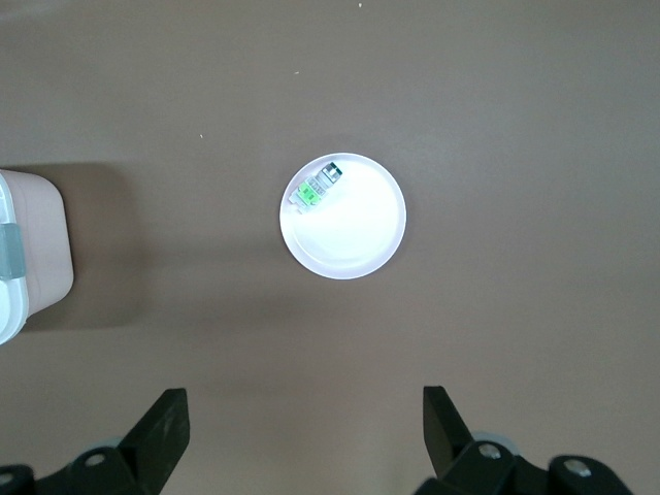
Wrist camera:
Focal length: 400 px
The distance from the camera to the pink plate @ (x=356, y=242) is 60.3 centimetres.
The spot at pixel (x=275, y=447) appears at a camera distance of 65.4 centimetres.
The estimated distance from the spot at pixel (x=477, y=142) to the pink plate @ (x=356, y=242) is 23.1 centimetres.
